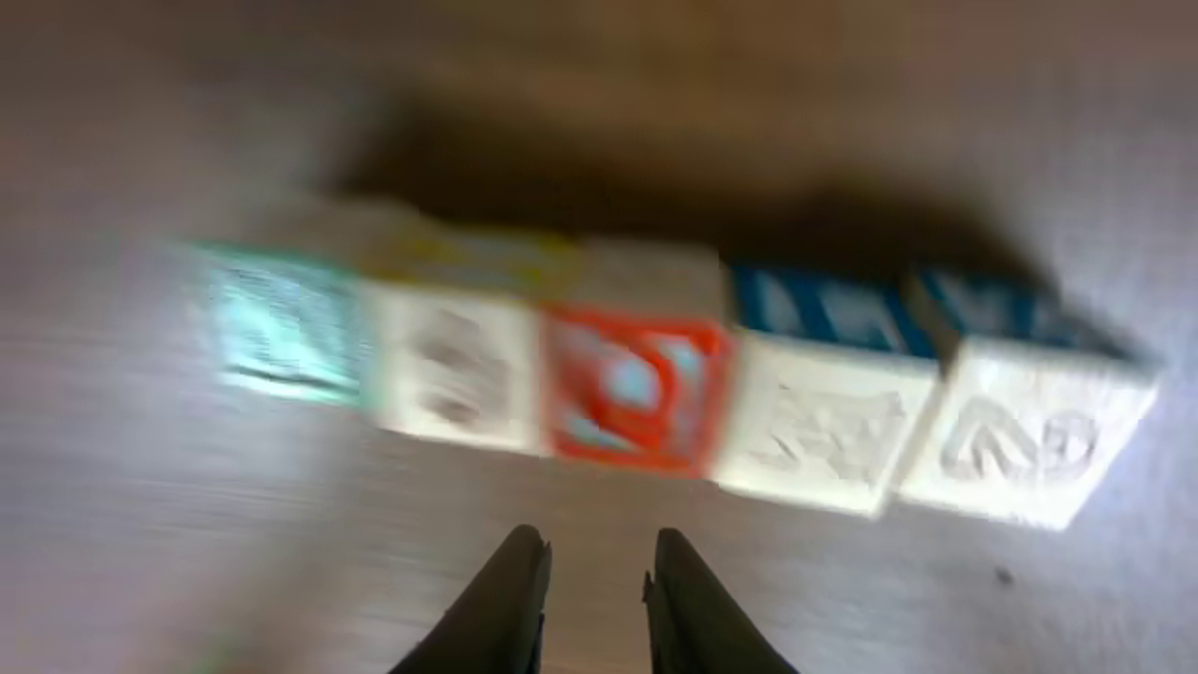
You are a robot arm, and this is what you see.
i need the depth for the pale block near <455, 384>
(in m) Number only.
0.108
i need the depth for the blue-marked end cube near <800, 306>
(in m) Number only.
0.106
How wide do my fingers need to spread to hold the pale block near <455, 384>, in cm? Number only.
2.9
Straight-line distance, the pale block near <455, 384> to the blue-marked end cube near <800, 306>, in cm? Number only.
6.2
